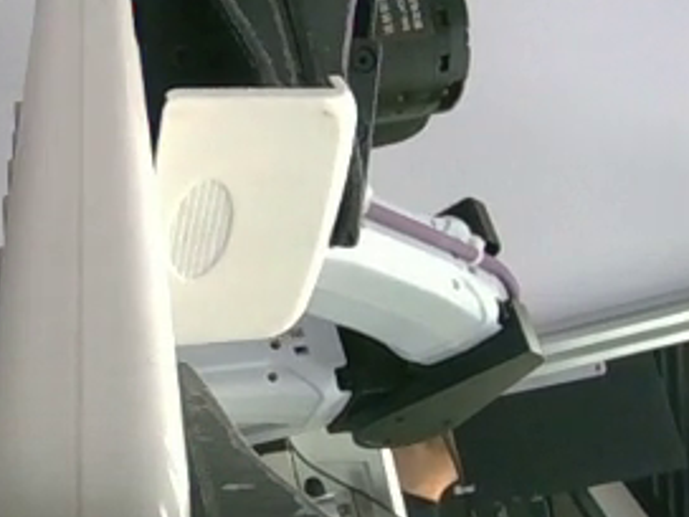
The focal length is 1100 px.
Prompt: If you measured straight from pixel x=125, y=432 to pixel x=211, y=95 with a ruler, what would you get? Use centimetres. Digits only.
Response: 8.8

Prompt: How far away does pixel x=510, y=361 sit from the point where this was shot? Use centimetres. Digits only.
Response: 57.1

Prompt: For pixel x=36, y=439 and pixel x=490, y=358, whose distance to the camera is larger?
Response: pixel x=490, y=358

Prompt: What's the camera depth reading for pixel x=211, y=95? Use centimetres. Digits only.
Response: 16.7

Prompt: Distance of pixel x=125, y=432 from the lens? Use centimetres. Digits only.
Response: 8.9

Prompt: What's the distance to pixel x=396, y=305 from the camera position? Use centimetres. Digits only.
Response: 52.8

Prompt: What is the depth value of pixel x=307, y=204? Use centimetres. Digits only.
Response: 18.3

